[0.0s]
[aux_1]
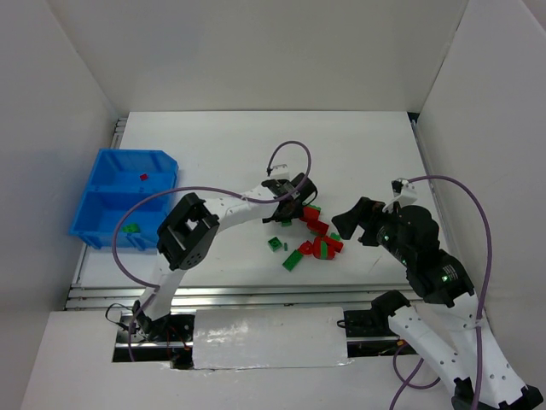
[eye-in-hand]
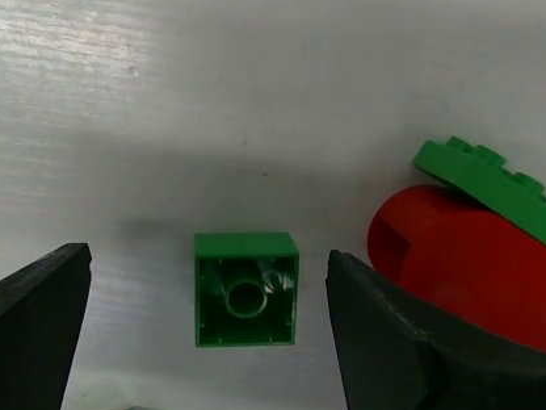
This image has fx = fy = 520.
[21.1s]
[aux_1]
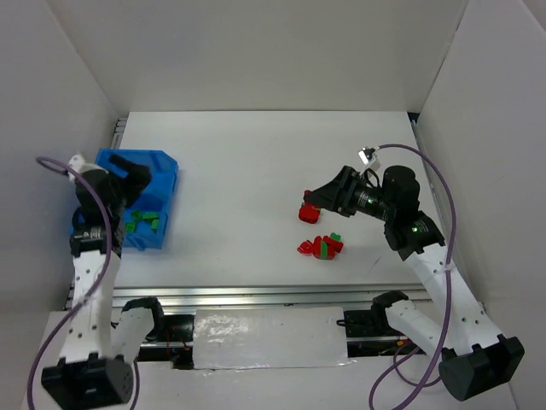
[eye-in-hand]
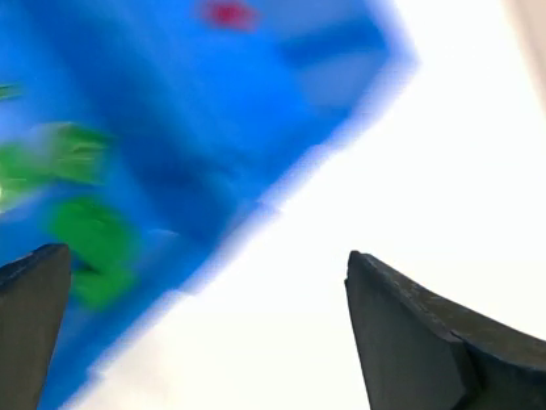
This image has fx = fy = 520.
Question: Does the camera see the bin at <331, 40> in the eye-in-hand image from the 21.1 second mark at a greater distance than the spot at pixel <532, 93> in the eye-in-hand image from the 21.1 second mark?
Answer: nope

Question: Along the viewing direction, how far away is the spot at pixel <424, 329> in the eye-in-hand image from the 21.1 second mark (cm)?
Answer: It's about 9.2 cm away.

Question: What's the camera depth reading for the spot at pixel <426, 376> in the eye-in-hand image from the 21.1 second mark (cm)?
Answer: The camera is 9.2 cm from the spot at pixel <426, 376> in the eye-in-hand image from the 21.1 second mark.

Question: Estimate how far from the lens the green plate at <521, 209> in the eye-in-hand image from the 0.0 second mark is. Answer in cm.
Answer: Estimated at 15.3 cm.

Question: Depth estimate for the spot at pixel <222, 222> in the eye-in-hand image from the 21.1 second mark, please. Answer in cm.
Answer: 27.8 cm from the camera.

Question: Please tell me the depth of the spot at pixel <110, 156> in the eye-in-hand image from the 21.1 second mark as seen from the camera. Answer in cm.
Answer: 31.5 cm, roughly.

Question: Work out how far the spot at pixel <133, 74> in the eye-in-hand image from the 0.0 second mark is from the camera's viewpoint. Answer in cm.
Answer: Roughly 15.5 cm.

